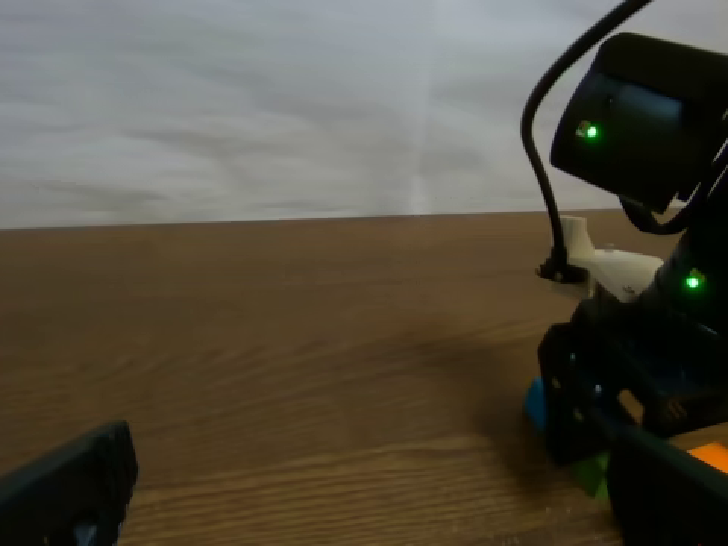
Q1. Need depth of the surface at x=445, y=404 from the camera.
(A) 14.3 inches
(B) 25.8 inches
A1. (A) 14.3 inches

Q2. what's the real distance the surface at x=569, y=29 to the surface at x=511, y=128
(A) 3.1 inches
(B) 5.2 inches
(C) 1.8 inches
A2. (B) 5.2 inches

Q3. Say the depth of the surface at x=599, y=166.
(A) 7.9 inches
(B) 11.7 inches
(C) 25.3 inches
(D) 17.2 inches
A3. (A) 7.9 inches

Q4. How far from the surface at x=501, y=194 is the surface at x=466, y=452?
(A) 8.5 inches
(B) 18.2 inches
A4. (B) 18.2 inches

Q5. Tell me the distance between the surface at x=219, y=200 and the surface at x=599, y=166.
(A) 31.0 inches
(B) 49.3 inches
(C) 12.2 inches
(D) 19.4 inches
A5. (D) 19.4 inches

